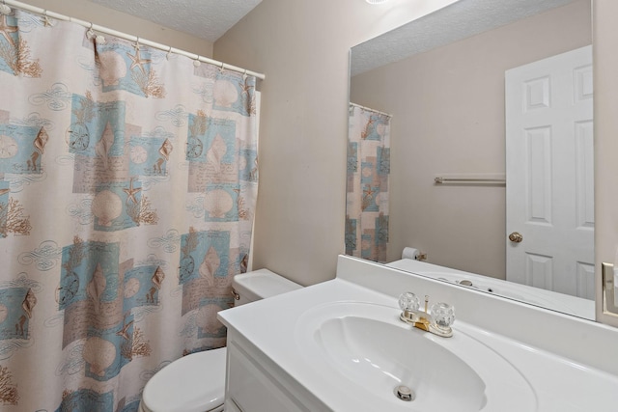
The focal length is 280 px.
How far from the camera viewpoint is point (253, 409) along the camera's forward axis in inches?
26.5

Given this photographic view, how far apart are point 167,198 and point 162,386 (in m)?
0.80

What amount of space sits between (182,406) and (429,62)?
4.84 feet

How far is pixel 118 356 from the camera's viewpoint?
1250 mm

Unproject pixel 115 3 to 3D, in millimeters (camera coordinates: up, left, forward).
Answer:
(1274, 1216, 1758)

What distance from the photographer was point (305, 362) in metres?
0.59

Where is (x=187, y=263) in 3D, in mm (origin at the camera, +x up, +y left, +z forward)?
(-298, 624, 1440)

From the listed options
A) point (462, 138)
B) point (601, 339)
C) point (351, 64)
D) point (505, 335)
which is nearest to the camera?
point (601, 339)

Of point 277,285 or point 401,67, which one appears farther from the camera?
point 277,285

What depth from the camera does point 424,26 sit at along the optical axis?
3.10ft

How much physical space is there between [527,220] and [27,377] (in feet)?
5.97

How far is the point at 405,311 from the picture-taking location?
2.60 ft

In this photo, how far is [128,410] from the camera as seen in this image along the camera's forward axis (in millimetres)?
1311

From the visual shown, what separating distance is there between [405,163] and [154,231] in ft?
3.87

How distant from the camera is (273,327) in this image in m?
0.72

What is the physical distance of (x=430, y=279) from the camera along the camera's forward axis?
89cm

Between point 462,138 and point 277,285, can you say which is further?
point 277,285

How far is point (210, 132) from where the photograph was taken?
58.3 inches

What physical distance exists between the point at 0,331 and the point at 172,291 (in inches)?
23.2

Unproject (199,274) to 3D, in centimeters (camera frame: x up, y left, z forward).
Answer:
(-36, 58, 148)

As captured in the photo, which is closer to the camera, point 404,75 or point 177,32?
point 404,75

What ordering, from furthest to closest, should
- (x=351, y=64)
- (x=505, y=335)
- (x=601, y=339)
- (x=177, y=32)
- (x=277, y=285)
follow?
(x=177, y=32) > (x=277, y=285) > (x=351, y=64) > (x=505, y=335) > (x=601, y=339)

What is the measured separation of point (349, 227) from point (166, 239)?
35.3 inches
